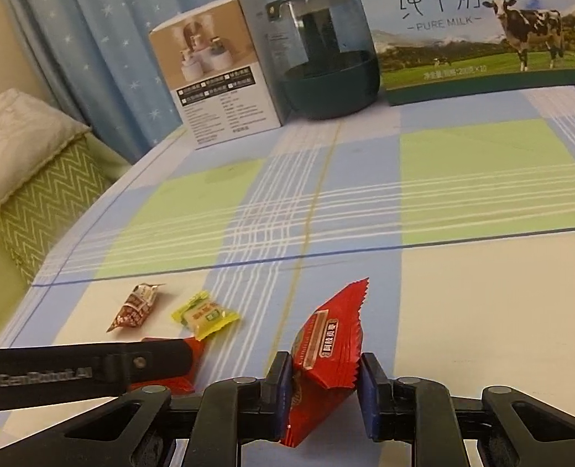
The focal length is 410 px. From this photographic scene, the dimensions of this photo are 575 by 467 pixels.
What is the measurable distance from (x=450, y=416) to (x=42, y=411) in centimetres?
30.7

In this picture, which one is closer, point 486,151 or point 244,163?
point 486,151

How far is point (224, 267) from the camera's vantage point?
1.052 feet

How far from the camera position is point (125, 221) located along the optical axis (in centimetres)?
46.3

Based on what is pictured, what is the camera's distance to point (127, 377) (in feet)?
0.479

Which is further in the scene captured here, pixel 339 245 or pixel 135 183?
pixel 135 183

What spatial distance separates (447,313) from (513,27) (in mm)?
363

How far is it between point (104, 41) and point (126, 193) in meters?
0.842

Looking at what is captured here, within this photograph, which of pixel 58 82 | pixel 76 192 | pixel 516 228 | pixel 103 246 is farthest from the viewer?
pixel 58 82

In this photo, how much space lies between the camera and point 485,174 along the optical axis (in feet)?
0.985

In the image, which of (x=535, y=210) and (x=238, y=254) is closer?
(x=535, y=210)

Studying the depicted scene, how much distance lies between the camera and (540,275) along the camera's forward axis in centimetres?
20.6

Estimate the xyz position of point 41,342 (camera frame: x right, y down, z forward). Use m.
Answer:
(-0.234, 0.097, 0.331)

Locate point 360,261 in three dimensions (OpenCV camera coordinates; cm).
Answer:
(4.8, 1.8, 27.1)

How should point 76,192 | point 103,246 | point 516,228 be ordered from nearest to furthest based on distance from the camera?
point 516,228
point 103,246
point 76,192

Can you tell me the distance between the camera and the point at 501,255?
0.230 meters

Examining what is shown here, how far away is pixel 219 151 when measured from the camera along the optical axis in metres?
0.536

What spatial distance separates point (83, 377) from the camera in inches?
5.12

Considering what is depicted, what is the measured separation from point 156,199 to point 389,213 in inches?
11.53

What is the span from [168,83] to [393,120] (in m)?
0.303

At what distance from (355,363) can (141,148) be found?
1389 mm

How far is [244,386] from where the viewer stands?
94mm

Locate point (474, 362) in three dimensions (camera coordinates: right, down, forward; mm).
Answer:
(91, 63, 182)
